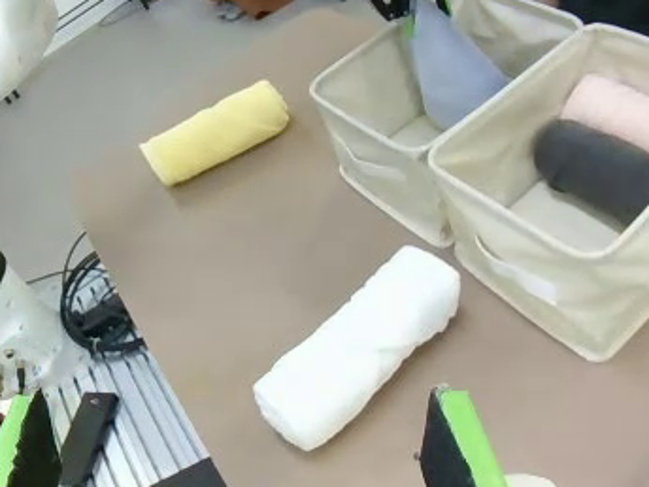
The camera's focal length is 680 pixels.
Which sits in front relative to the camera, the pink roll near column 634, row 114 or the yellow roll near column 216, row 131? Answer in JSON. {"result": "pink roll"}
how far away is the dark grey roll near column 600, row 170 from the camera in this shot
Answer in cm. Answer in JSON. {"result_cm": 66.1}
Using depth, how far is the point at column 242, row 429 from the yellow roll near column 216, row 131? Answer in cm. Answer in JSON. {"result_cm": 44.9}
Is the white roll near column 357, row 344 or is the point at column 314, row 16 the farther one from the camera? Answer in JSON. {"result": "point at column 314, row 16"}
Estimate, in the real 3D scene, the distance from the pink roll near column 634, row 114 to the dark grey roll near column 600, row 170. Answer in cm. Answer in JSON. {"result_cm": 8.6}
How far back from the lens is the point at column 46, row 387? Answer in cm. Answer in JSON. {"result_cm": 99.7}
